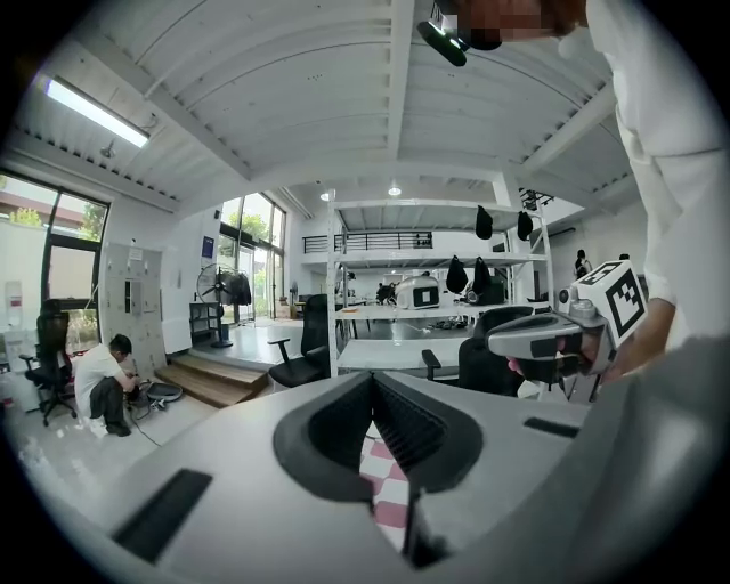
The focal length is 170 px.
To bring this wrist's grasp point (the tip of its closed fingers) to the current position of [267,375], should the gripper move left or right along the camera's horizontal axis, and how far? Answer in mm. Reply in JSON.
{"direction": "left", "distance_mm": 1240}

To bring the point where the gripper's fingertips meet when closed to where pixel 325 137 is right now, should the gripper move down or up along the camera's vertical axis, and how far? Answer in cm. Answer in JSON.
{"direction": "up", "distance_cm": 172.1}

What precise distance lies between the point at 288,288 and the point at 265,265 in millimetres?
1253

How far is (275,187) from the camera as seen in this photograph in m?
1.988

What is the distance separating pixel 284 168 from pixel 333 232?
148.3cm

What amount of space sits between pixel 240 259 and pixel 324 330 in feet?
13.798

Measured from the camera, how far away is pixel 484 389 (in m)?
0.678

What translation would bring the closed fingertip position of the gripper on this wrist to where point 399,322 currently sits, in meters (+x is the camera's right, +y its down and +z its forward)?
(0.918, 0.881, 4.633)

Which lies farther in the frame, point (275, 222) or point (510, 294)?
point (275, 222)

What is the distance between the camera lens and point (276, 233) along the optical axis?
19.777 ft

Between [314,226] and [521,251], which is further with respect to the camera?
[314,226]

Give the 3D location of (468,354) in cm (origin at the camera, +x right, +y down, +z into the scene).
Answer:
(43.6, 28.1, 65.4)

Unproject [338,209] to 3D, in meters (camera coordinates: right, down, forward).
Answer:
(-0.225, -0.627, 1.270)

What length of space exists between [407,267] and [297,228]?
258.50 inches

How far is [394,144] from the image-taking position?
1.509m

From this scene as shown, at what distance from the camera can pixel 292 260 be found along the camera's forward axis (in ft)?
21.584

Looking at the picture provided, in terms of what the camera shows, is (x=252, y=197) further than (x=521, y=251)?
Yes

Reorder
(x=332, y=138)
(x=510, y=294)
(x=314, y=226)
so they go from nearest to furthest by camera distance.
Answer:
(x=332, y=138) < (x=510, y=294) < (x=314, y=226)

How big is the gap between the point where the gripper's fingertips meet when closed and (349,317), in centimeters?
113.1

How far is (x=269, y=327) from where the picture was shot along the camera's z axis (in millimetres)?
3932

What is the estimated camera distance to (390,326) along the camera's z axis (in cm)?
419.9

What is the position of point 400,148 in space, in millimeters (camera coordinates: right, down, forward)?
(406, -1676, 1701)

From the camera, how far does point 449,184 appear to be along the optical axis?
230.78 inches

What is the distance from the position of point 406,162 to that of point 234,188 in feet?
7.714

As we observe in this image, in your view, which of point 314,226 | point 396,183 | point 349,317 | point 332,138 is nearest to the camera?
point 349,317

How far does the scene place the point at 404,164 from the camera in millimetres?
1722

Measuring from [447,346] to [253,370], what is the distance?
2285 millimetres
